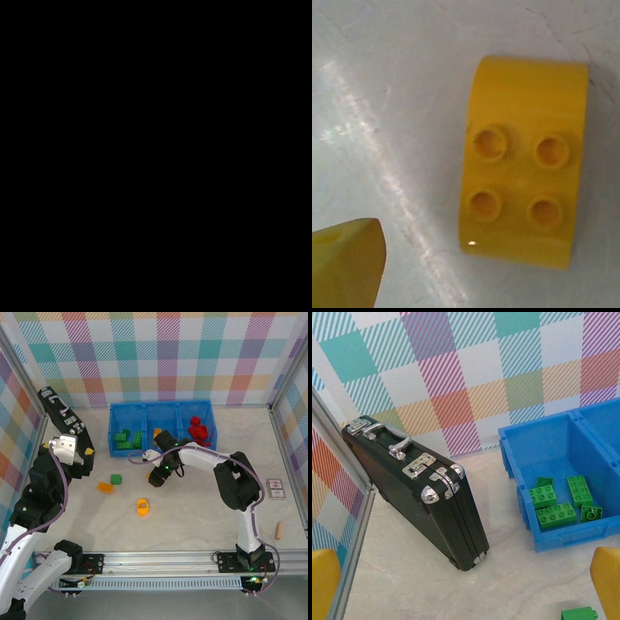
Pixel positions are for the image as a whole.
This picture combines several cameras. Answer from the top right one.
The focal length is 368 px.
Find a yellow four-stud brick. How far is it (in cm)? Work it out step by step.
Pixel: (523, 158)
Edge pixels: (513, 260), (531, 60)
Size in pixels = √((531 − 513)² + (260 − 60)²) = 201 px
True size ≈ 5.8 cm
Distance = focal length × true size / size in pixels = 368 × 5.8 / 201 = 10.6 cm
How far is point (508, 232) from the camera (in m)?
0.10
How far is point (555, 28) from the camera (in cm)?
11.3
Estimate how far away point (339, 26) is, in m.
0.12
